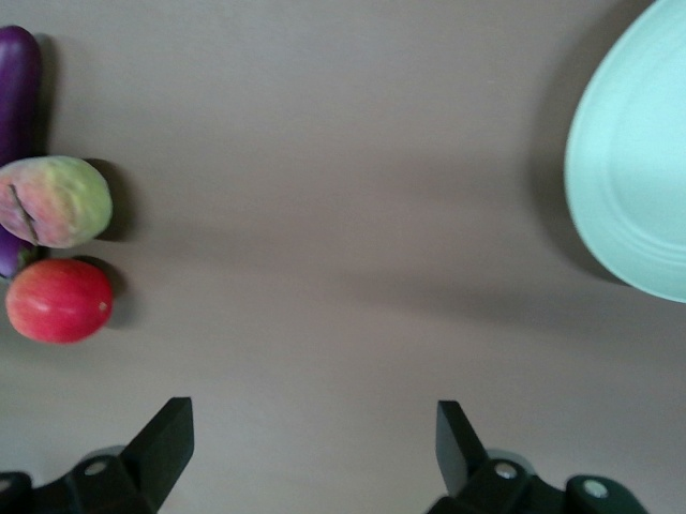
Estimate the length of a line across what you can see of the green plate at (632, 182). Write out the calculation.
Real span ≈ 16.6 cm
Edge pixels: (624, 32), (624, 282)
Apparent span = 282 - 32 = 250 px
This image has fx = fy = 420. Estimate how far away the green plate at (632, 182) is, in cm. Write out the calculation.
Depth = focal length × real span / apparent span = 420 × 16.6 / 250 = 27.9 cm
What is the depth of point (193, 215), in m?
0.363
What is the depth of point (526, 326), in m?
0.352
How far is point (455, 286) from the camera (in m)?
0.349
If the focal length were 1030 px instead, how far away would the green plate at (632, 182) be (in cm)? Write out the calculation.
Depth = focal length × real span / apparent span = 1030 × 16.6 / 250 = 68.4 cm
